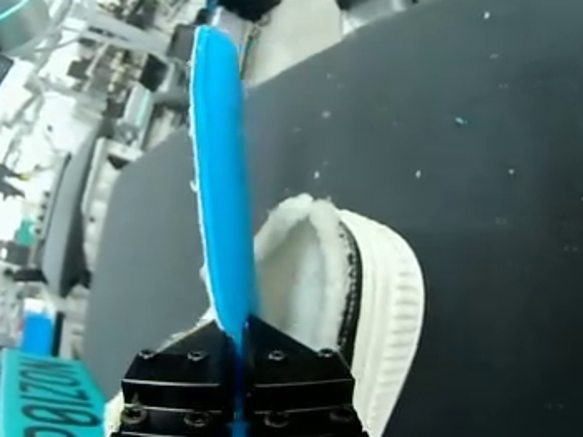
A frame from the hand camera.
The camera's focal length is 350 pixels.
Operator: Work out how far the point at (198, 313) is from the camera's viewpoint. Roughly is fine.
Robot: Close to 11 inches.
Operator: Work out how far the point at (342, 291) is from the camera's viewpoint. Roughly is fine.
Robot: Close to 5 inches.
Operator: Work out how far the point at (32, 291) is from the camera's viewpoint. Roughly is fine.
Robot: Close to 150 inches.
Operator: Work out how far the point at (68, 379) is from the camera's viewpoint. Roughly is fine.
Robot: Close to 17 inches.
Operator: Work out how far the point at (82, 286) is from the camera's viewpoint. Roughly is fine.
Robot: Close to 44 inches.
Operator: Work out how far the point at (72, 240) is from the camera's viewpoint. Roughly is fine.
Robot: Close to 42 inches.
